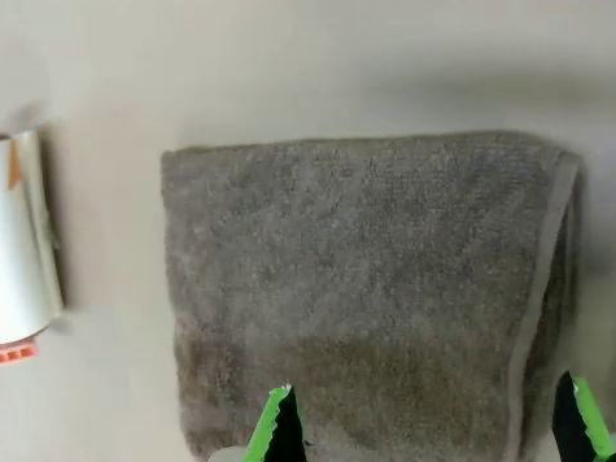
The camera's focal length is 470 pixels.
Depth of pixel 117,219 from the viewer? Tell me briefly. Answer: 22.4 centimeters or so.
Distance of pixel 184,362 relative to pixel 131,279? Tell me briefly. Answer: Somewhere around 6.2 centimeters.
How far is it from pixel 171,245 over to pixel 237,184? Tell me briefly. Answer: ~4.0 centimeters
